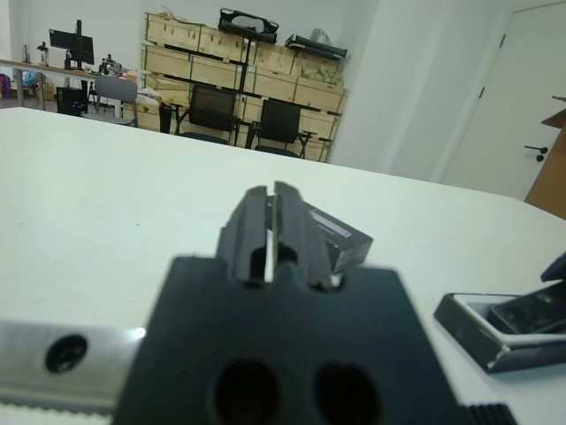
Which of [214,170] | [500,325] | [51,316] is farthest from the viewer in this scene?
[214,170]

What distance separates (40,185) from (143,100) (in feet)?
8.61

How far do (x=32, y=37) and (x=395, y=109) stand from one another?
4.06m

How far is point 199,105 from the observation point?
2.60m

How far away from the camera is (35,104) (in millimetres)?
3058

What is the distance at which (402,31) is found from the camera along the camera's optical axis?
2.37 metres

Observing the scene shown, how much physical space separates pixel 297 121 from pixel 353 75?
709 millimetres

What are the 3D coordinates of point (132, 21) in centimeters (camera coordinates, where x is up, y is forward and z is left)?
(211.8, 282.7, 151.6)

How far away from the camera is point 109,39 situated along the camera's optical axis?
9.448ft

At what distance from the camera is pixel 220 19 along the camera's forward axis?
102.69 inches

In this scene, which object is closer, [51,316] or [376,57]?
[51,316]

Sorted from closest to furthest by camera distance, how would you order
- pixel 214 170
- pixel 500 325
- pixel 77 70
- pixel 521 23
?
pixel 500 325 < pixel 214 170 < pixel 521 23 < pixel 77 70

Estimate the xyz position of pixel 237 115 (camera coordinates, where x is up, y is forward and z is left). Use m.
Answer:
(1.057, 2.791, 0.349)

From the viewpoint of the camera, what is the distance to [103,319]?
5.42 inches

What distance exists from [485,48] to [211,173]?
10.290 ft

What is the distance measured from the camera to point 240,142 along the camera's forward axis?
9.438ft

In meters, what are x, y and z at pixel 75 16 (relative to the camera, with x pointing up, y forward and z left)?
(2.180, 2.778, 2.142)

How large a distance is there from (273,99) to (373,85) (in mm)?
989

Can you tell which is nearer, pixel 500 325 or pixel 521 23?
pixel 500 325

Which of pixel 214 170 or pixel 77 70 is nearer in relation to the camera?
pixel 214 170

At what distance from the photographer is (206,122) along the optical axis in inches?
104.16

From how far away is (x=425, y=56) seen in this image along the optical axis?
2407 millimetres

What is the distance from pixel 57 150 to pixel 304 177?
41.4 centimetres
